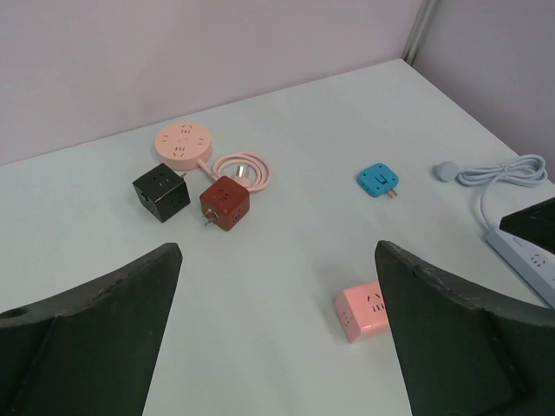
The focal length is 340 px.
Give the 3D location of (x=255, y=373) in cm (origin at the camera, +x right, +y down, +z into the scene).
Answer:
(-3.2, 20.6, 42.5)

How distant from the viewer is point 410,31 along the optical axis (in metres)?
0.846

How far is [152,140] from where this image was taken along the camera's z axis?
651 mm

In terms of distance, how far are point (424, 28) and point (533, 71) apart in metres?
0.278

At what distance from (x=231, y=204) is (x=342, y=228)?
188mm

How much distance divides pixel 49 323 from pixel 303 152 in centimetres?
61.3

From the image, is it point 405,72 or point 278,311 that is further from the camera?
point 405,72

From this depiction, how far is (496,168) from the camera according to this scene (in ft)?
2.121

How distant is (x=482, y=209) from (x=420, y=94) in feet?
1.125

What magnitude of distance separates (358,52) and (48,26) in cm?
63.0

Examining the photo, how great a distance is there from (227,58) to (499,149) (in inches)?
23.26

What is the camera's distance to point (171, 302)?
0.462 ft

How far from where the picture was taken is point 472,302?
0.081 meters

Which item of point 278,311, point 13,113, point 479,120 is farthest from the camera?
point 479,120

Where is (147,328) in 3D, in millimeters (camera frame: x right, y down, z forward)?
(-45, 40, 115)

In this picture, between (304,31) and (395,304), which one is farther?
(304,31)

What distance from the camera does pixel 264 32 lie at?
649 mm

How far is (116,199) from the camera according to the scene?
22.21 inches

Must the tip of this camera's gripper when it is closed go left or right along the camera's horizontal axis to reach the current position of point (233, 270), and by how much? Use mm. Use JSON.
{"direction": "left", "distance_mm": 68}

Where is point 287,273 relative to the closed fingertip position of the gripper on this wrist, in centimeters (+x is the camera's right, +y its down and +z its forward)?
(1.2, 7.7, 35.9)

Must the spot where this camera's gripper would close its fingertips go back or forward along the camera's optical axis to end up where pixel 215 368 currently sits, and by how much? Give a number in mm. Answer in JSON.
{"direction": "forward", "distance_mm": 276}

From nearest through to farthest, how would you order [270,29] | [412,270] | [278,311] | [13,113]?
[412,270] < [278,311] < [13,113] < [270,29]

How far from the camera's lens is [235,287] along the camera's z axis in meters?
0.490

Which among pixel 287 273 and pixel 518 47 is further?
pixel 518 47

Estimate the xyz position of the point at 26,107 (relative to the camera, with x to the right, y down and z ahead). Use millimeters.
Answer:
(-411, -166, 542)

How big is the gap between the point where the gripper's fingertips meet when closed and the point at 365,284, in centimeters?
32.6

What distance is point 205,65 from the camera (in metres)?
0.643
